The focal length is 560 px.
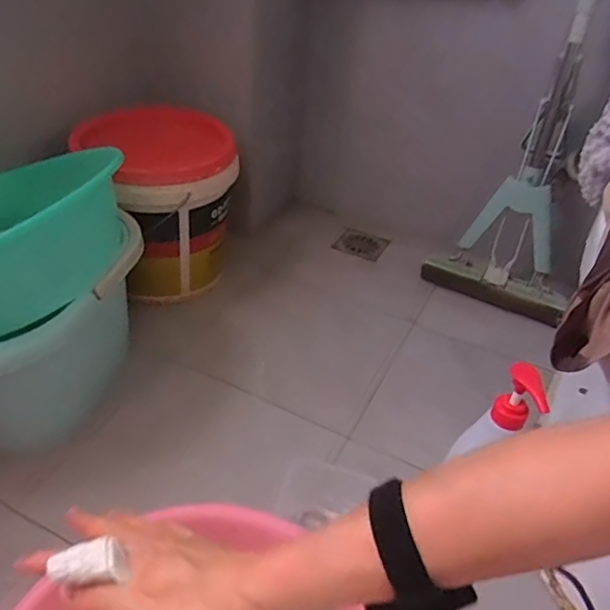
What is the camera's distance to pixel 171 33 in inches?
41.61

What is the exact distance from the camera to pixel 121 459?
71.7 cm

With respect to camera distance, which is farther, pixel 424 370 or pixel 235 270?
pixel 235 270

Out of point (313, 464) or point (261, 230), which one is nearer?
point (313, 464)

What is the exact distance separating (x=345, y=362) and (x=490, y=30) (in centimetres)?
62.4

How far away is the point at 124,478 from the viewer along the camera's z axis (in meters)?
0.697

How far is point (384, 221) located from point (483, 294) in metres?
0.374

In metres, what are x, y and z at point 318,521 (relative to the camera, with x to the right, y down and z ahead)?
(0.016, 0.260, 0.669)

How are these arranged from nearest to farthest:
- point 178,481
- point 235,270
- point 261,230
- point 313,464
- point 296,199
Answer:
point 313,464 < point 178,481 < point 235,270 < point 261,230 < point 296,199

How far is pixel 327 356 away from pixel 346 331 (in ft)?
0.250

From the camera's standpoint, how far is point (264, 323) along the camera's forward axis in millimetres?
968

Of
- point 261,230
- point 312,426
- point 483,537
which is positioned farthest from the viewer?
point 261,230

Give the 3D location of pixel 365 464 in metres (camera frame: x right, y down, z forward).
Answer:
(0.078, 0.206, 0.722)

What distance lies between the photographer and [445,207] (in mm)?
1319

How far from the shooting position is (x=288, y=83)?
1157mm

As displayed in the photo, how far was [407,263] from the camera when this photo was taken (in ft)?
3.939

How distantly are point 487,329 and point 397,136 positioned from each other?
0.505 meters

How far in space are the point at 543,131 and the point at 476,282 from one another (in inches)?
11.53

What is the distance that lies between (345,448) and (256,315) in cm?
31.3

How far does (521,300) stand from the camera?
1044mm

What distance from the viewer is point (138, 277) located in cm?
93.5

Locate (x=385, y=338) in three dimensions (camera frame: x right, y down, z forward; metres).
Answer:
(0.140, 0.058, 0.972)

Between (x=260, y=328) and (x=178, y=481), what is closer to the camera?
(x=178, y=481)
